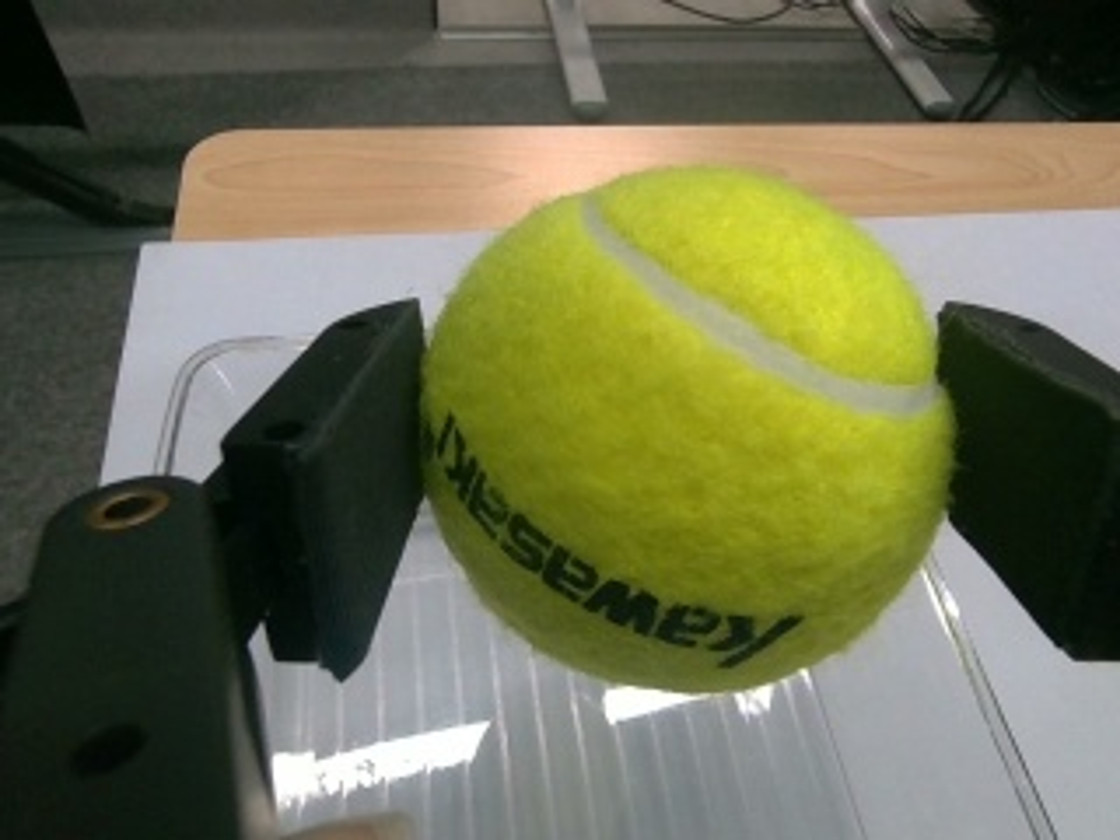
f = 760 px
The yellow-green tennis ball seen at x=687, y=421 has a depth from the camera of 3.2 in.
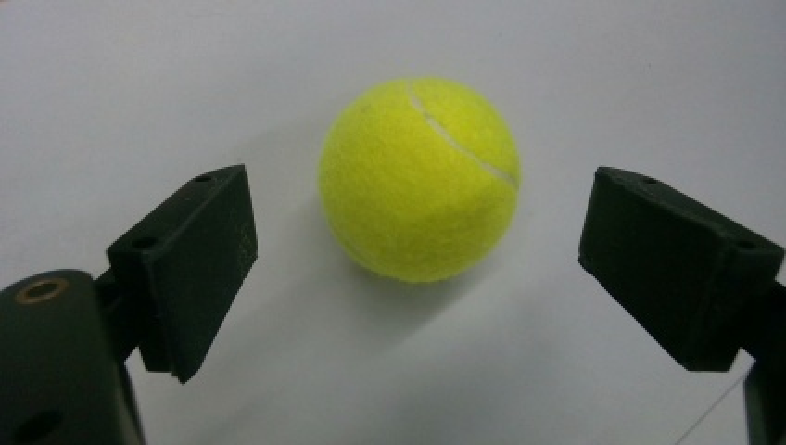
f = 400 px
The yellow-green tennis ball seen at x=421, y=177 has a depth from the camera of 4.1 in.
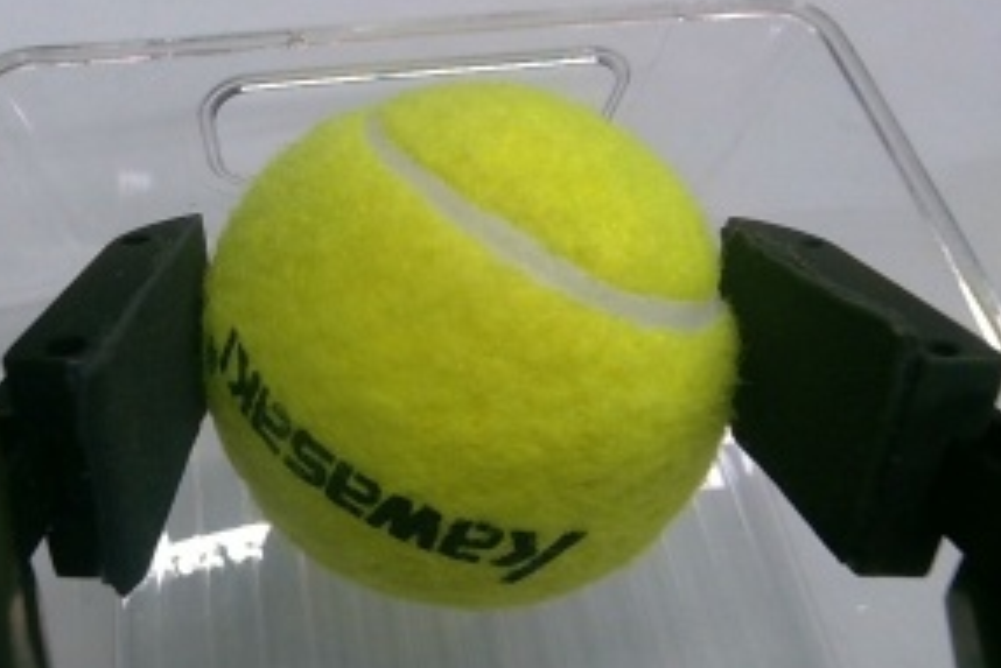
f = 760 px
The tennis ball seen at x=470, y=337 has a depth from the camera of 3.2 in.
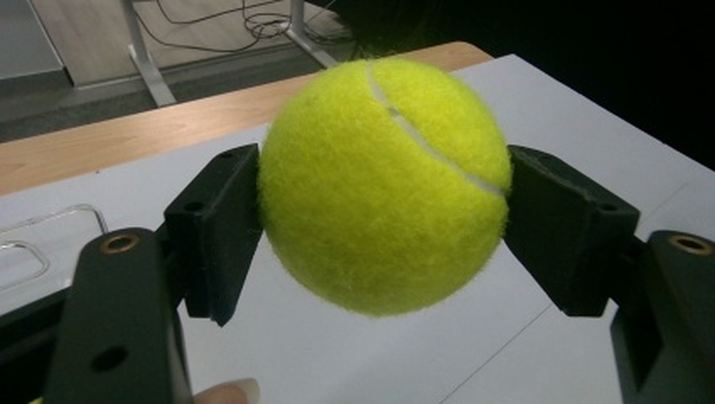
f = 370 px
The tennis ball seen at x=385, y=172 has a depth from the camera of 3.2 in.
